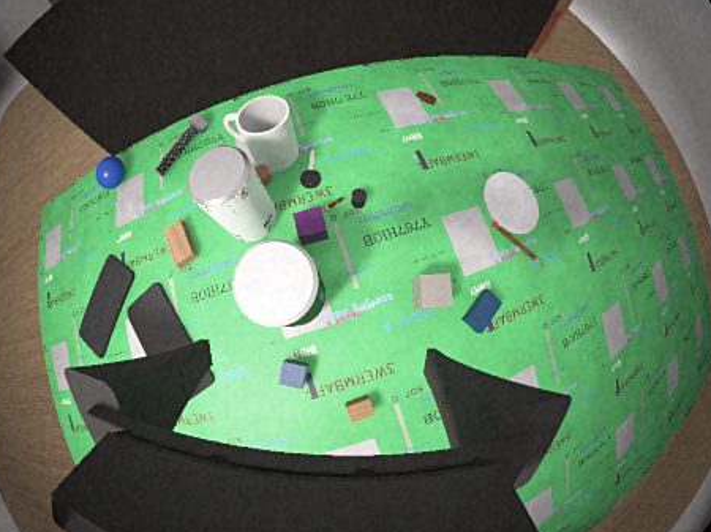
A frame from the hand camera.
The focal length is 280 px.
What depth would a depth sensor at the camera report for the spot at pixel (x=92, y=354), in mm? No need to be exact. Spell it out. two hundred ninety-one millimetres
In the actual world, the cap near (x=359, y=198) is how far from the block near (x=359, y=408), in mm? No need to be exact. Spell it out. two hundred forty-three millimetres
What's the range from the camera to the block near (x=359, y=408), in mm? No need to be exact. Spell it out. two hundred eighty-four millimetres
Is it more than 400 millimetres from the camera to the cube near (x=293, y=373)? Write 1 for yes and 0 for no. 0
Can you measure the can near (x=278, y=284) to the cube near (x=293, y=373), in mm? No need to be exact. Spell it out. one hundred nineteen millimetres
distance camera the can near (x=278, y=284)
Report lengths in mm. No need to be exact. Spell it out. two hundred twenty-one millimetres
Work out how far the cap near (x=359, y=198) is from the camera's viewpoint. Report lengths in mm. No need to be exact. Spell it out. three hundred thirty-five millimetres
